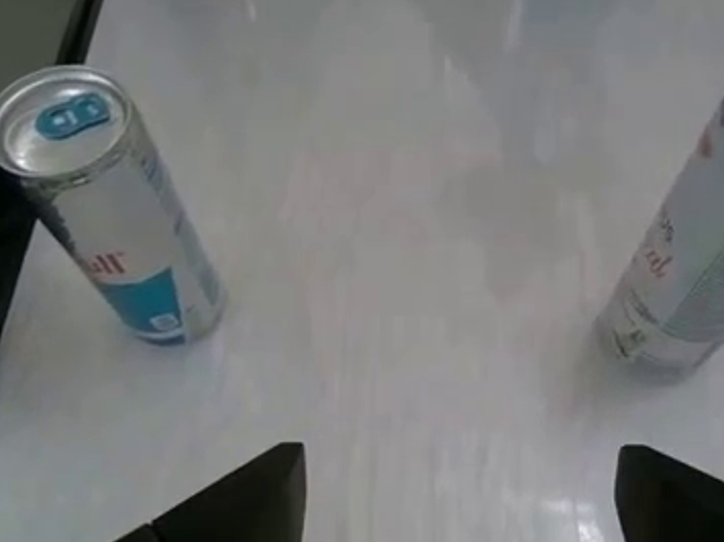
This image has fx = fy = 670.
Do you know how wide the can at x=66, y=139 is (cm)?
4.9
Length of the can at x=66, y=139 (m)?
0.138
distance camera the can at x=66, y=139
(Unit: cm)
23.3
